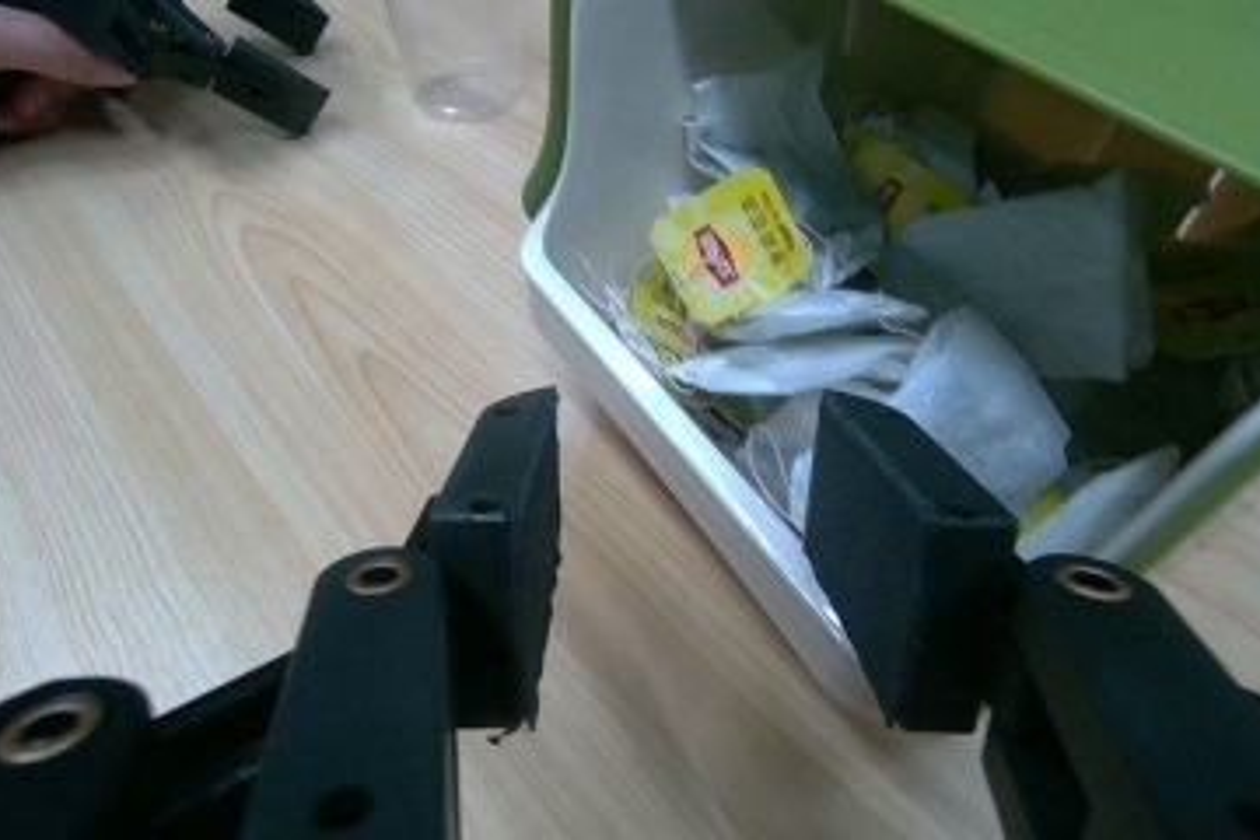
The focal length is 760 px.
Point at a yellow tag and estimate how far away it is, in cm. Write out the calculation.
Pixel: (733, 253)
Opposite edges: (673, 279), (790, 214)
Size in pixels = √((790 - 673)² + (279 - 214)²) = 134 px
Physical size ≈ 3.0 cm
Depth = focal length × physical size / size in pixels = 760 × 3.0 / 134 = 17.0 cm
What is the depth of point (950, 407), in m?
0.15
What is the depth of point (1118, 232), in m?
0.14
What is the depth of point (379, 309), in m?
0.26
